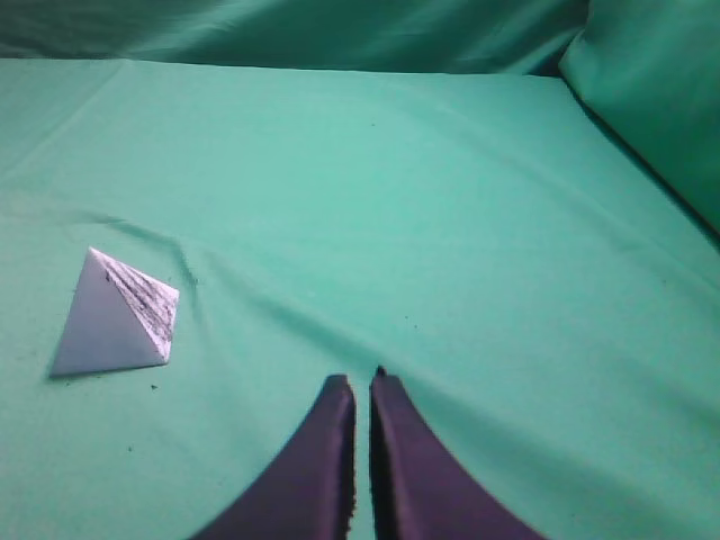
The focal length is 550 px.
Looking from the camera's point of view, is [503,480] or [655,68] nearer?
[503,480]

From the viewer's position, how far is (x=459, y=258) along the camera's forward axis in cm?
35.0

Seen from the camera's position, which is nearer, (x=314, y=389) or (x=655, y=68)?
(x=314, y=389)

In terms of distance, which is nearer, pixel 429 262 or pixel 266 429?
pixel 266 429

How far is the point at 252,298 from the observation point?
0.328 meters

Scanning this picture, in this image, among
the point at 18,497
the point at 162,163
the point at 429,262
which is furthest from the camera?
the point at 162,163

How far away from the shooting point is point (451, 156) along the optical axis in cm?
45.1

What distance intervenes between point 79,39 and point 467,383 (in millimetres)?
632

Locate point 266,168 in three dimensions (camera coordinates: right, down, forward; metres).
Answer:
(-0.079, -0.067, 0.452)

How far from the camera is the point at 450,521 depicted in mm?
66

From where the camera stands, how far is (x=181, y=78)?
24.30 inches

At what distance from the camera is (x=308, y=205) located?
0.406 metres

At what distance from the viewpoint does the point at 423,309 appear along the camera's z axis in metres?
0.315

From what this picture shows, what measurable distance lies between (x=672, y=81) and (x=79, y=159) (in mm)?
454

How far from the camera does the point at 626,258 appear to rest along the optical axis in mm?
340

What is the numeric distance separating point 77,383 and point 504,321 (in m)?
0.225

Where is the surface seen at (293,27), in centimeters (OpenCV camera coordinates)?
(-7.3, -23.2, 58.0)

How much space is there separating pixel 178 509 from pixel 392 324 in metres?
0.137

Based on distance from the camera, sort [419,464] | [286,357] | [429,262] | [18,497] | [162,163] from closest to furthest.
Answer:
1. [419,464]
2. [18,497]
3. [286,357]
4. [429,262]
5. [162,163]

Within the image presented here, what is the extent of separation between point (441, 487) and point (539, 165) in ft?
1.253

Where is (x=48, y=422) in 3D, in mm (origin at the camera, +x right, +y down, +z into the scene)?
(-147, 81, 261)

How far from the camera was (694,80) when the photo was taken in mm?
347
